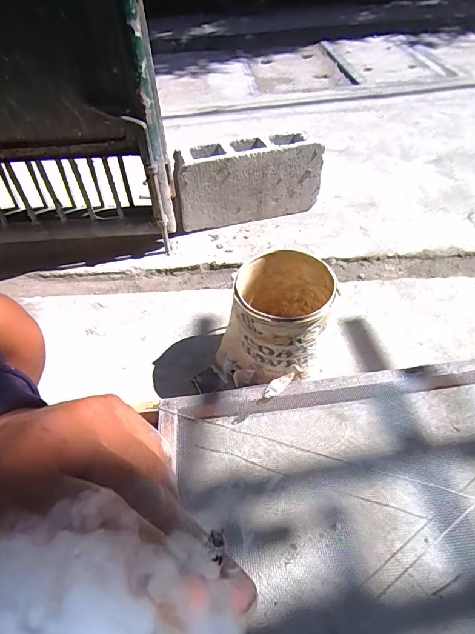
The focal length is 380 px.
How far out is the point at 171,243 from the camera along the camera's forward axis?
3.460 ft

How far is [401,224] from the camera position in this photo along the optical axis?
1063 millimetres

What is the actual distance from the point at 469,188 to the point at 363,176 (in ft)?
1.045

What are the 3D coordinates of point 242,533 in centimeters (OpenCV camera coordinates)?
(0.7, 31.4, 55.2)

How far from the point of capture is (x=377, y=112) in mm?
1601

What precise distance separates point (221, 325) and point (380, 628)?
0.560 meters

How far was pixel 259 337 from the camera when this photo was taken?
0.627m

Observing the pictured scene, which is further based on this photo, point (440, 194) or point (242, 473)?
point (440, 194)

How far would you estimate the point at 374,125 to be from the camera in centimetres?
150.4

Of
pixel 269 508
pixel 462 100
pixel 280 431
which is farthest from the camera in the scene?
pixel 462 100

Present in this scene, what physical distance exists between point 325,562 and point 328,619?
2.47 inches

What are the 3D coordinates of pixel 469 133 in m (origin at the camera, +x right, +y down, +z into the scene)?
(0.860, -0.681, 1.411)

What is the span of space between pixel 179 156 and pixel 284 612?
0.943 m

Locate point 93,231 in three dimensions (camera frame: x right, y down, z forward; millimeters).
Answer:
(-379, -225, 1000)

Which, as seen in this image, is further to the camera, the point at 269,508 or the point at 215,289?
the point at 215,289

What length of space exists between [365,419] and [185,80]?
2.005 metres

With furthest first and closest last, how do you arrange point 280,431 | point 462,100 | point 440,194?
point 462,100 > point 440,194 > point 280,431

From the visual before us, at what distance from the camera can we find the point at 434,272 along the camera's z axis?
94.0cm

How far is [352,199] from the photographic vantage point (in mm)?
1158

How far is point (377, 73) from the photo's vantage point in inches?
77.22

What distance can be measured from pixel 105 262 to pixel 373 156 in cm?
97.9

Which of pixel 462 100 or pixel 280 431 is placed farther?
pixel 462 100

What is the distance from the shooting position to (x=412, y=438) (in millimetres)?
637
